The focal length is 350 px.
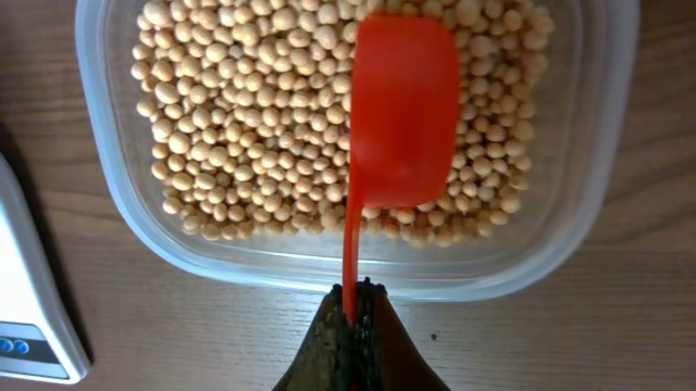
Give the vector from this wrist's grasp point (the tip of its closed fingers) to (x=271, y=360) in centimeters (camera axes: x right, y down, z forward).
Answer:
(-4.9, 7.6, 14.0)

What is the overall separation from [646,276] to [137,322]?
308 mm

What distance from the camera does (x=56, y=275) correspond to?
0.815 ft

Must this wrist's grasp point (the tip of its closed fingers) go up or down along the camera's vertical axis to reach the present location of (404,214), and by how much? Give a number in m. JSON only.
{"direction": "up", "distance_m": 0.027}

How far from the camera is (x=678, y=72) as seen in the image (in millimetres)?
144

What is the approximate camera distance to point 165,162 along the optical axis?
0.437 feet

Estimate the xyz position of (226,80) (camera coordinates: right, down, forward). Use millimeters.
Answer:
(-42, -41, 126)

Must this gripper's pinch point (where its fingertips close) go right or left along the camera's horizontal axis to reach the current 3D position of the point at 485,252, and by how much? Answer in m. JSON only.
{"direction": "right", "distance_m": 0.049}

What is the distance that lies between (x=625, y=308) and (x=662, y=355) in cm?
3.4

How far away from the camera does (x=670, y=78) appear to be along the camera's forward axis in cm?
14.6

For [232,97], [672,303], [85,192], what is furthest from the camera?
[85,192]

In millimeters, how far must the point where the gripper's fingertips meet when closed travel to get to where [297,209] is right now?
54

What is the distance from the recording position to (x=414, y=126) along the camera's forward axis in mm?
97

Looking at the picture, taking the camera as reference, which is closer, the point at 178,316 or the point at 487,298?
the point at 487,298

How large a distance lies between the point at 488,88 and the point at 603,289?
13.5cm

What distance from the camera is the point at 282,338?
227 mm

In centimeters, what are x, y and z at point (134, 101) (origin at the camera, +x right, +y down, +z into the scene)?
(-7.4, -3.3, 12.4)

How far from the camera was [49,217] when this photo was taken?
233mm

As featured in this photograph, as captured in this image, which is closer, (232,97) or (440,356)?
(232,97)

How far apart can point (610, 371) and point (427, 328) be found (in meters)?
0.10

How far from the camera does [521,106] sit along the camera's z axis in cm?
11.3

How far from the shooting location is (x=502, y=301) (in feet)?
0.62

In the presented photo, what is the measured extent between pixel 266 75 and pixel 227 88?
0.01 meters

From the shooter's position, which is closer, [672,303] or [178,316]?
[672,303]

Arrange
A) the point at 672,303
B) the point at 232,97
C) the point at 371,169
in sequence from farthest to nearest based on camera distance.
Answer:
the point at 672,303 > the point at 232,97 > the point at 371,169

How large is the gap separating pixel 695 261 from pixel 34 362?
0.41 metres

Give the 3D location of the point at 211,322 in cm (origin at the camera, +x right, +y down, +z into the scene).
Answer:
(-8.9, 8.6, 23.4)
